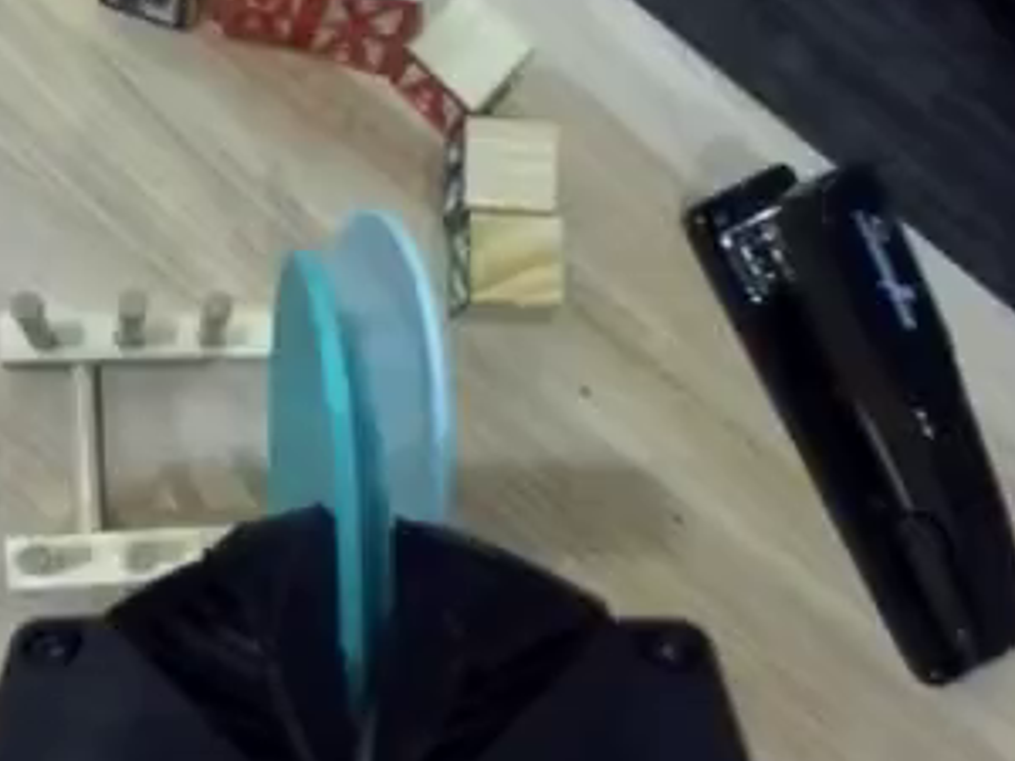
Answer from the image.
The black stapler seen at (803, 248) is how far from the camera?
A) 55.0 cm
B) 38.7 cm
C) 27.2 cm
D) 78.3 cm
B
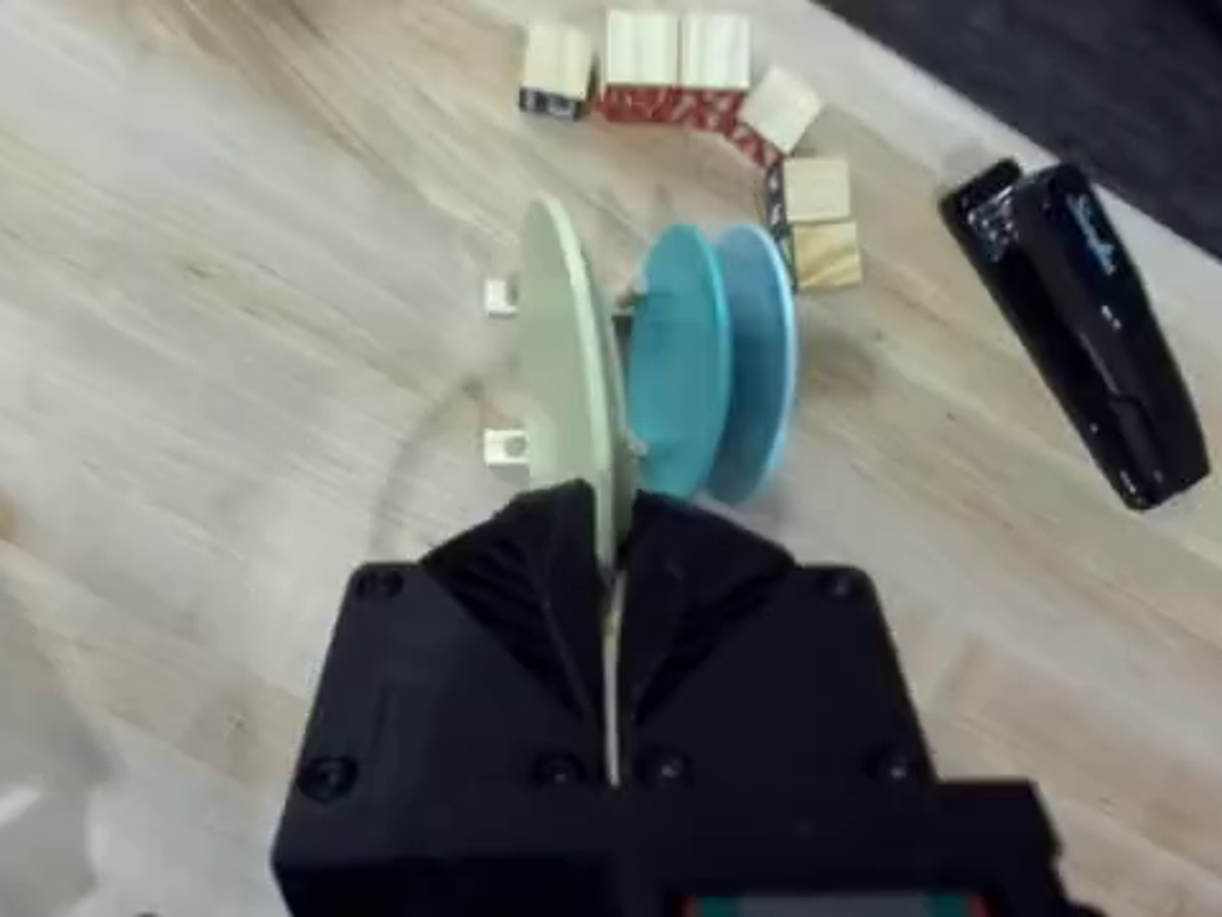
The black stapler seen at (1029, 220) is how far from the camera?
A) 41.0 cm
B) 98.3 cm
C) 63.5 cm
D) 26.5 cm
A
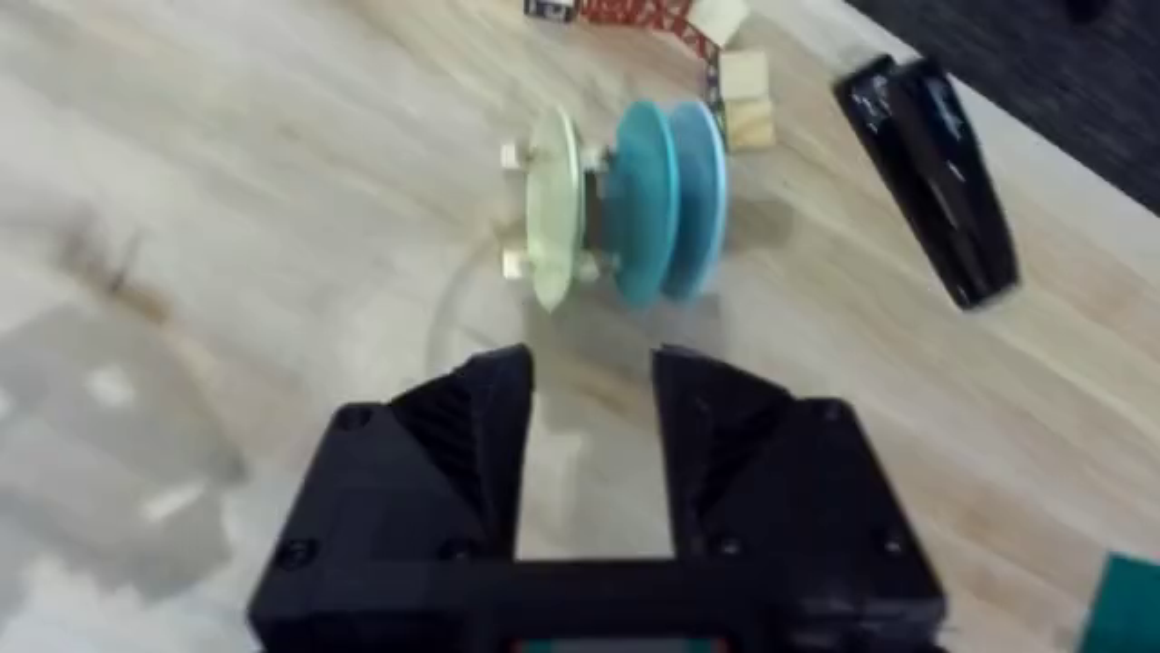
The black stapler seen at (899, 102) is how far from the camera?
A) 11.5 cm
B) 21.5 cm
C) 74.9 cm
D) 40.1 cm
D
